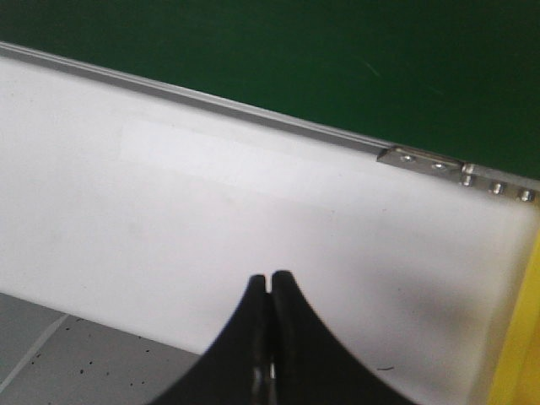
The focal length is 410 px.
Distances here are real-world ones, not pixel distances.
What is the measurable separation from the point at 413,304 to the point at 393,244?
0.040 metres

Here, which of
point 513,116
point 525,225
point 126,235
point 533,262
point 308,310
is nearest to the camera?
point 308,310

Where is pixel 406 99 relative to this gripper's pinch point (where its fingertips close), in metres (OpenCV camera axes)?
(0.064, -0.077, 0.086)

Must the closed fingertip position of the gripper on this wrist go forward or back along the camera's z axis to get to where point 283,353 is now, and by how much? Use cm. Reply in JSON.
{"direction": "back", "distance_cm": 4.0}

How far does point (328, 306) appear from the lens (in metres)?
0.276

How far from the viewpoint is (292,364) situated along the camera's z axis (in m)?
0.071

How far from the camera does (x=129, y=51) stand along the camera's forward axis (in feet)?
0.707

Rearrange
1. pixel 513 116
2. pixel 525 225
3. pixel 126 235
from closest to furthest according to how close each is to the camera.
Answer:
pixel 513 116 < pixel 525 225 < pixel 126 235

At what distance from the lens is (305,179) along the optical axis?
27.7cm

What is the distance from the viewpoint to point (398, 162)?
245 mm

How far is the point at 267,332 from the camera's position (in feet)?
0.277

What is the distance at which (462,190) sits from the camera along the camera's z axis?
0.873 ft

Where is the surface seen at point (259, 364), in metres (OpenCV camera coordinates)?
(-0.001, 0.029, 0.072)

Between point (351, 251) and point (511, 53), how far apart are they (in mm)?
142

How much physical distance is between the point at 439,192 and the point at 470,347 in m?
0.099

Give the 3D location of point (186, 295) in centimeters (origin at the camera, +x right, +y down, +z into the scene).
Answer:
(-5.5, 7.0, 28.5)

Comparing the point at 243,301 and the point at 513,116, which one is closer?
the point at 243,301

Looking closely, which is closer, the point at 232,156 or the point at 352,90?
the point at 352,90

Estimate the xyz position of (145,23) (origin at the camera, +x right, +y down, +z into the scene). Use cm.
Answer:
(-6.2, -8.7, 21.5)

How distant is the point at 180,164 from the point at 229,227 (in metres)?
0.055

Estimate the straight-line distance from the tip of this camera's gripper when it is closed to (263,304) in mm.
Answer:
24

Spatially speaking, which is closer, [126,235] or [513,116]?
[513,116]

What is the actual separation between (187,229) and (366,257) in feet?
0.399

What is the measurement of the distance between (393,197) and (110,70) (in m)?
0.185

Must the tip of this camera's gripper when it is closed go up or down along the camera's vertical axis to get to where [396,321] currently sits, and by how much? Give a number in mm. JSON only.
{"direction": "down", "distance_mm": 52}

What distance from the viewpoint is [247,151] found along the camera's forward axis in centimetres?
28.1

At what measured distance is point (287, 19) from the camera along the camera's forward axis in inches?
8.16
